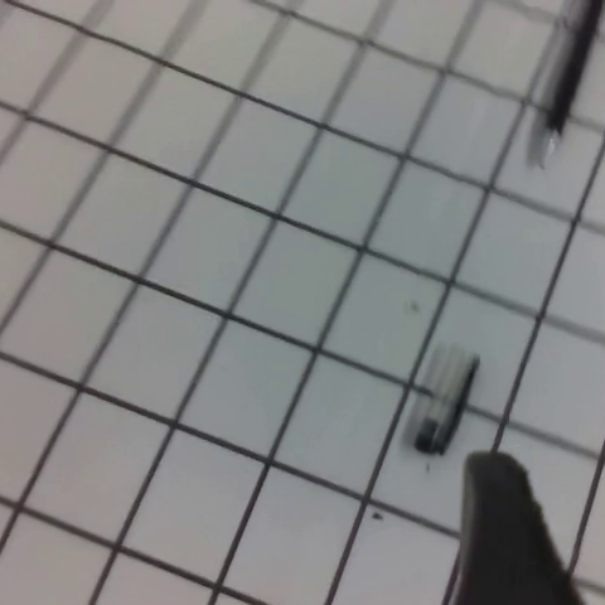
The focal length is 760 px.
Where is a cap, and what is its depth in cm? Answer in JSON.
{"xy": [443, 398], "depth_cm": 32.5}
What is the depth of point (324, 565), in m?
0.306
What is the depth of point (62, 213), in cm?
35.7
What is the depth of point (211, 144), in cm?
36.9
